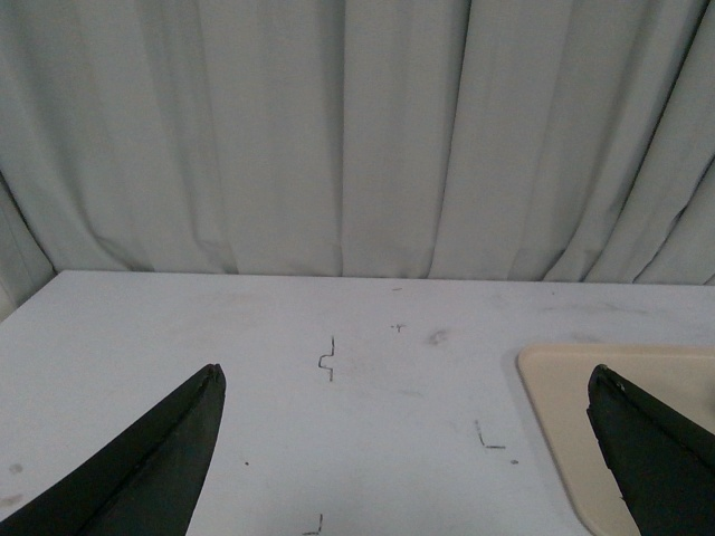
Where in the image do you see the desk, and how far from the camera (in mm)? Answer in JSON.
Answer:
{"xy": [336, 324], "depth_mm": 543}

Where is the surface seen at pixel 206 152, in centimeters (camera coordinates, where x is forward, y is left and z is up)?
(51.4, 17.5, 14.1)

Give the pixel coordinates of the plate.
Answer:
(559, 403)

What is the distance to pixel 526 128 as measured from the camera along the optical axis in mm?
486

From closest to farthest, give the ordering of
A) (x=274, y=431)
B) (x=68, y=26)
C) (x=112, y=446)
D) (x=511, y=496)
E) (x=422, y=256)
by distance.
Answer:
(x=112, y=446) → (x=511, y=496) → (x=274, y=431) → (x=68, y=26) → (x=422, y=256)

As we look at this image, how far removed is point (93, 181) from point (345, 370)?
385 mm

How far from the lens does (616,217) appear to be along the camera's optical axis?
562 millimetres

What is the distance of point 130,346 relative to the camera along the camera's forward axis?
50.4 cm

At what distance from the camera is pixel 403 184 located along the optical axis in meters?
0.524

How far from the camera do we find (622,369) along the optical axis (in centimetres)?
47.5

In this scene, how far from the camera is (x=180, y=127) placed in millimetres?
495

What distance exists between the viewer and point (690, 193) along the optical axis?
0.529m

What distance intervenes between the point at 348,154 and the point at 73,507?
471mm

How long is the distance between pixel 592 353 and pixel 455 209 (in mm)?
226

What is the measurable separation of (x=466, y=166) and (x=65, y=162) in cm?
47.3

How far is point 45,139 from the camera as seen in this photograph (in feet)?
1.643

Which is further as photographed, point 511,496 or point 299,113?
point 299,113

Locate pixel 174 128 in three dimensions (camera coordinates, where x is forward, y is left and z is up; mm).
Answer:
(493, 203, 162)

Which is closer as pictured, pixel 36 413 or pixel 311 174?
pixel 36 413
